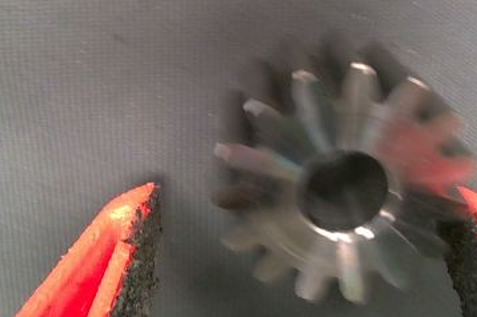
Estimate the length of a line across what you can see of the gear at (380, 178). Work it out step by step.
True size ≈ 4.0 cm
Edges: (232, 192), (472, 170)
Size in the image = √((472 - 232)² + (192 - 170)²) = 241 px
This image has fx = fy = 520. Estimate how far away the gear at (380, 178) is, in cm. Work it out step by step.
Distance = focal length × true size / size in the image = 520 × 4.0 / 241 = 8.6 cm
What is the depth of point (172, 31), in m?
0.097
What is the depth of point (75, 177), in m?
0.105
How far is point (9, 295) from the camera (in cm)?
11.4
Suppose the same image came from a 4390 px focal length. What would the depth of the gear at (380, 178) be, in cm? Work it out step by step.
Distance = focal length × true size / size in the image = 4390 × 4.0 / 241 = 72.9 cm
